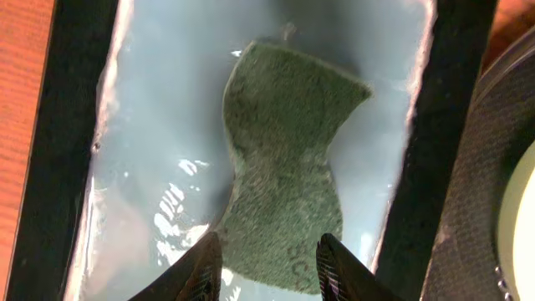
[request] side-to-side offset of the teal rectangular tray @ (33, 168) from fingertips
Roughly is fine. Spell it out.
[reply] Ten centimetres left.
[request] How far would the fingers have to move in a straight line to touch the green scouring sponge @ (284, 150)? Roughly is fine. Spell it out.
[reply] Five centimetres.
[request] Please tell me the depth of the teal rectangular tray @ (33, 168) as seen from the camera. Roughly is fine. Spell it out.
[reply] Eleven centimetres.
